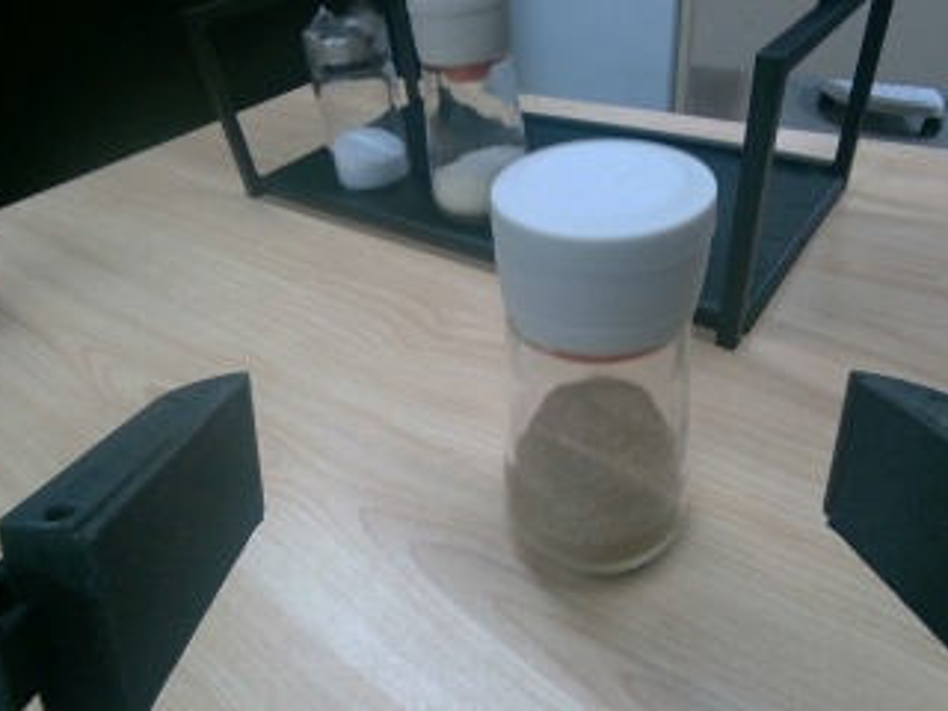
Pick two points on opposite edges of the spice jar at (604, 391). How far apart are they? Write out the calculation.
Real span ≈ 14.3 cm
Edge pixels: (604, 140), (604, 573)
Apparent span = 573 - 140 = 433 px
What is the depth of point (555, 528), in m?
0.219
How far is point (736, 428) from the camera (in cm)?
28.3
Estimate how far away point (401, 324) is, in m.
0.369
